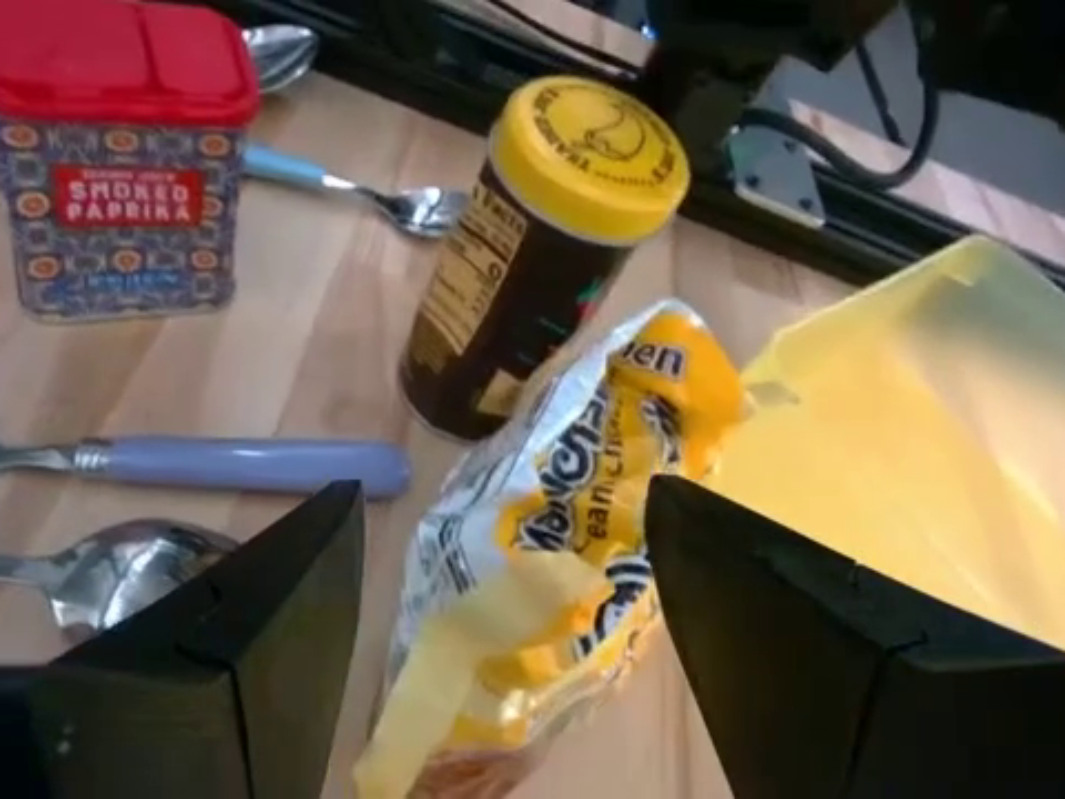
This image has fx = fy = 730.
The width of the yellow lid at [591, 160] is 1.8 inches.
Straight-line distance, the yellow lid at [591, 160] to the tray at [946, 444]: 10.1 inches.
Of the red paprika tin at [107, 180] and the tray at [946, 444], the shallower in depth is the red paprika tin.
